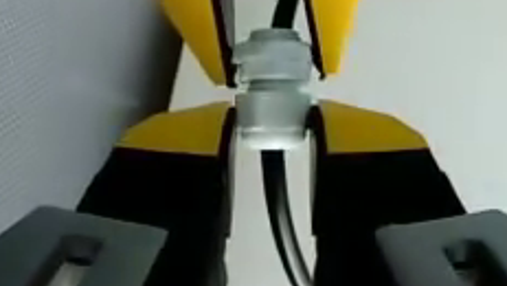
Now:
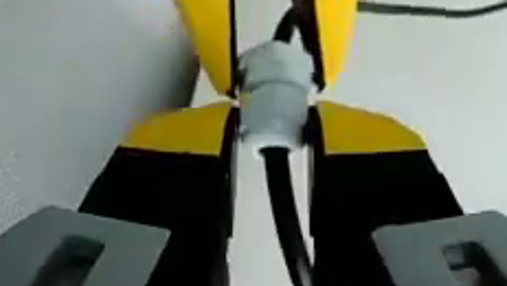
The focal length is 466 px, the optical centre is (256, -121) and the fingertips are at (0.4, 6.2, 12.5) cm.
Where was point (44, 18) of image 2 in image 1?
out of view
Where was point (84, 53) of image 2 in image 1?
out of view
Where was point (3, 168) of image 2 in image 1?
[1, 78]
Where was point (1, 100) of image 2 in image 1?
out of view
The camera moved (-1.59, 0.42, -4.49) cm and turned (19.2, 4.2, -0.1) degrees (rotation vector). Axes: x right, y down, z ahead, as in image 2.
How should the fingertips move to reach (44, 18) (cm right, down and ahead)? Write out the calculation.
Same point in image 1: out of view, so can't triangulate
Depth by eye ≈ 30.5 cm
Right of the camera ≈ -15.5 cm
Down from the camera ≈ 10.2 cm
From the fingertips = (right, down, depth) − fingertips = (-15.5, 10.2, 30.5) − (0.4, 6.2, 12.5) = (-15.9, 4.0, 18.0) cm
Would the fingertips close on that exact spot? no
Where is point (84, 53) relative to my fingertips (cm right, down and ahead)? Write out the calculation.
Same point in image 1: out of view, so can't triangulate
Depth by eye ≈ 32.1 cm
Right of the camera ≈ -13.1 cm
Down from the camera ≈ 13.3 cm
From the fingertips = (right, down, depth) − fingertips = (-13.1, 13.3, 32.1) − (0.4, 6.2, 12.5) = (-13.5, 7.1, 19.6) cm
Would the fingertips close on that exact spot? no
